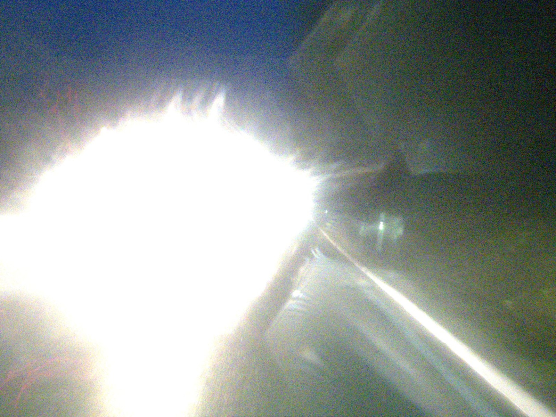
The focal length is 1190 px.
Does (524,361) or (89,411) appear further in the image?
(524,361)

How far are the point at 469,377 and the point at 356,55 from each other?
146 feet

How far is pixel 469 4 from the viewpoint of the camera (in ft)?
107

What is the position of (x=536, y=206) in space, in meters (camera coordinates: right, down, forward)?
(4.38, -0.03, 20.18)

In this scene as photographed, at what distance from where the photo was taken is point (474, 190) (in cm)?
3216

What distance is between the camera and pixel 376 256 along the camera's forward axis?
80.2 ft

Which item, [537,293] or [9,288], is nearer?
[537,293]

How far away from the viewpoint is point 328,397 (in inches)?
341

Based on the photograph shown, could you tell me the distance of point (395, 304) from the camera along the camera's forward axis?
52.1 feet

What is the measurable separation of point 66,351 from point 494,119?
81.6 ft

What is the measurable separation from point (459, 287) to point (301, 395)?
8365mm

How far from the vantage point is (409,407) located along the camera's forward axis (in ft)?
26.8

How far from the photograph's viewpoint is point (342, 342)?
38.3 ft

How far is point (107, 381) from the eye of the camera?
9178 mm

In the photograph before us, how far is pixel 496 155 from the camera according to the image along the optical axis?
115ft

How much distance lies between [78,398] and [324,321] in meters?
5.33

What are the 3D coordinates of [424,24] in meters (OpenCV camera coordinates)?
(4.96, -6.20, 40.37)

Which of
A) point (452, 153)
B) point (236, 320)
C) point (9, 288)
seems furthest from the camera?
point (452, 153)

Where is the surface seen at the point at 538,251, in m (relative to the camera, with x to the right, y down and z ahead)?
(3.67, 0.60, 16.78)

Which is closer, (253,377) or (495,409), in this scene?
(495,409)

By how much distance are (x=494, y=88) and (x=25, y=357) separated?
26270 mm

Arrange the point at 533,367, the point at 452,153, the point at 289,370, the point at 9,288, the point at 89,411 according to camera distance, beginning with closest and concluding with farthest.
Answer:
the point at 89,411, the point at 533,367, the point at 289,370, the point at 9,288, the point at 452,153

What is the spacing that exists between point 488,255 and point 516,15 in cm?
1485
